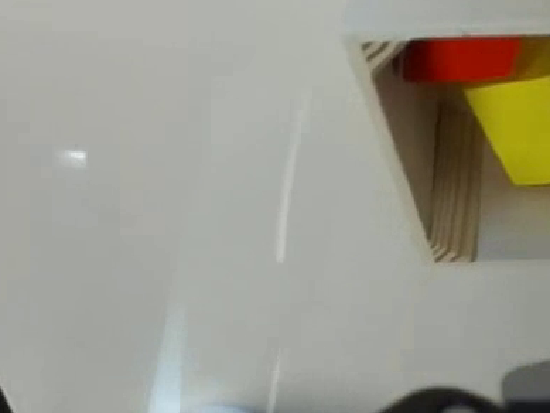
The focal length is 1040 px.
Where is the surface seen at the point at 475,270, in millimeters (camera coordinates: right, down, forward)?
(102, 33, 516)

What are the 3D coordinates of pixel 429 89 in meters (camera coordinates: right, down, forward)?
(0.053, -0.040, 0.352)

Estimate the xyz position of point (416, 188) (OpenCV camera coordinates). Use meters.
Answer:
(0.047, -0.006, 0.339)

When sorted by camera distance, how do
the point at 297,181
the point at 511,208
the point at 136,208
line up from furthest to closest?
the point at 136,208 > the point at 297,181 > the point at 511,208

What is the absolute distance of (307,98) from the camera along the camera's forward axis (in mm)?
403

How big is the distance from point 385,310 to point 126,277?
142mm

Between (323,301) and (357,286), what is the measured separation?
0.103 ft

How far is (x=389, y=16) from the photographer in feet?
0.861

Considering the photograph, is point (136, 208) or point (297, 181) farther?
point (136, 208)

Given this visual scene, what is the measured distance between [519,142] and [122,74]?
0.155 metres

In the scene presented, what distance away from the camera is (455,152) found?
0.373 metres

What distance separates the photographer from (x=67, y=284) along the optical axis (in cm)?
59.8

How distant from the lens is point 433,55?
0.299 meters

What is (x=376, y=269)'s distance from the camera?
0.528m

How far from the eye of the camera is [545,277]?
20.18 inches

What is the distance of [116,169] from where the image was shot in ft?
1.552

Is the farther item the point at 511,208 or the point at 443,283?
the point at 443,283

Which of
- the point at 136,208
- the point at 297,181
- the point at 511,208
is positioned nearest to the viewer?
the point at 511,208

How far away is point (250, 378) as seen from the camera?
0.704 metres

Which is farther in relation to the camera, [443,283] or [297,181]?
[443,283]

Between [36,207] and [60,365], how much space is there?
0.235 meters

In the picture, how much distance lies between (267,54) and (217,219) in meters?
0.138

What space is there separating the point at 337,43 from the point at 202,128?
0.086 m
